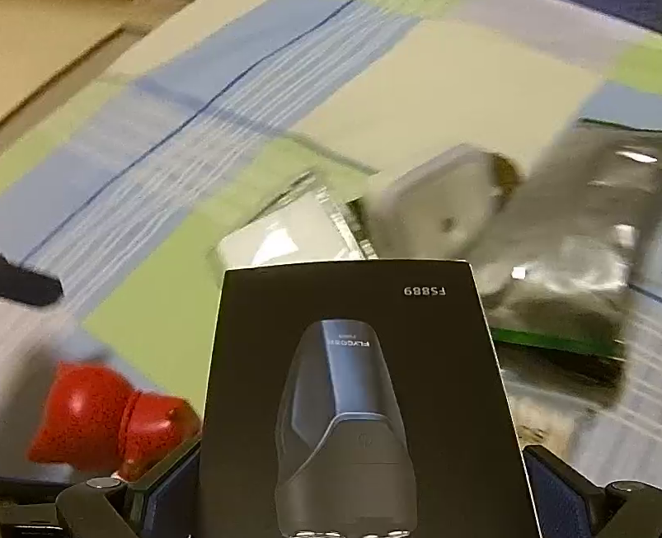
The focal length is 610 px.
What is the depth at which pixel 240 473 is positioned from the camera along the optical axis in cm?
9.9

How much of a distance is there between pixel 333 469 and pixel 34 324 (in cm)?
27.3

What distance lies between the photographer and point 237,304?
125 millimetres

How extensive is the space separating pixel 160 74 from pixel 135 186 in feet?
0.416

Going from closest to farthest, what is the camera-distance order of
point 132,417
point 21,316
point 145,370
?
point 132,417
point 145,370
point 21,316

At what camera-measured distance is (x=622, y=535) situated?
72 mm

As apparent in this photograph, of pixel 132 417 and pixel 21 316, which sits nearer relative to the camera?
pixel 132 417

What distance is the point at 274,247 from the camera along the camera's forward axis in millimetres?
282

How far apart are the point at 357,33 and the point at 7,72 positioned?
0.917 m

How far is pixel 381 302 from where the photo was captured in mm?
122

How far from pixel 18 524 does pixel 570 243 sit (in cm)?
22.8

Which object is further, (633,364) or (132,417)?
(633,364)

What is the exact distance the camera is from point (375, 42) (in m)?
0.445

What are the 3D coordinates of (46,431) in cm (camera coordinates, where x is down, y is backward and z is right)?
(6.5, -23.0, -11.9)

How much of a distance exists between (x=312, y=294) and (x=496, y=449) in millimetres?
48

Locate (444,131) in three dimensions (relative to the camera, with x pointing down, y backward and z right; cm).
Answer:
(-8.6, -37.5, 7.0)

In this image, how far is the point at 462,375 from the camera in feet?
0.359

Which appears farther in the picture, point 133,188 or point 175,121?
point 175,121

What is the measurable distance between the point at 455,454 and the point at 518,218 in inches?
7.84

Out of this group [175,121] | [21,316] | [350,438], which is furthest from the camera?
[175,121]

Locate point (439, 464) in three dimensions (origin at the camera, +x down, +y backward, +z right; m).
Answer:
(0.032, -0.097, 0.018)

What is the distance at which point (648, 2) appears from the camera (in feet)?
1.382

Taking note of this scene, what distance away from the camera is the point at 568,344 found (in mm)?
235
